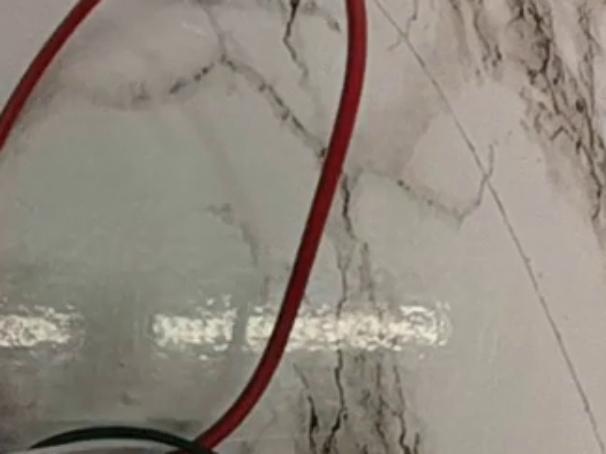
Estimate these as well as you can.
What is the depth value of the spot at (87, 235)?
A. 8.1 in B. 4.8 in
B
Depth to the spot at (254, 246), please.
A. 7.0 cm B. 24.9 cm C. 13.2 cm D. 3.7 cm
C
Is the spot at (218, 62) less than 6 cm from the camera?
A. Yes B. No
B
